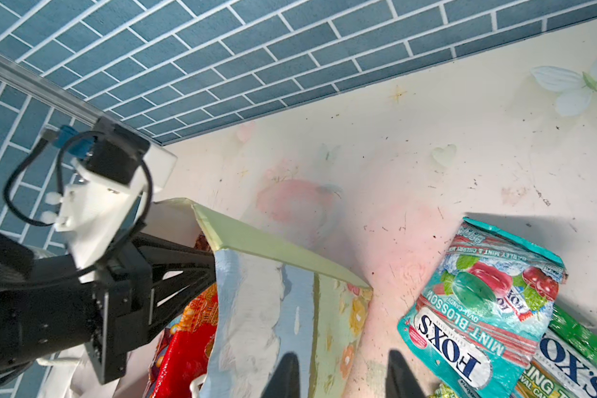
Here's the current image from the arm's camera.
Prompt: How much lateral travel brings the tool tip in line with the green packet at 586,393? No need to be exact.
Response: right: 22 centimetres

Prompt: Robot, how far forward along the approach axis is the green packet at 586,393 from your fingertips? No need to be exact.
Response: 12 centimetres

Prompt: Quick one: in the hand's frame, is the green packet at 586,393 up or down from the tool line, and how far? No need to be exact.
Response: down: 20 centimetres

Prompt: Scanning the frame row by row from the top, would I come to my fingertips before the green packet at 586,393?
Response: yes

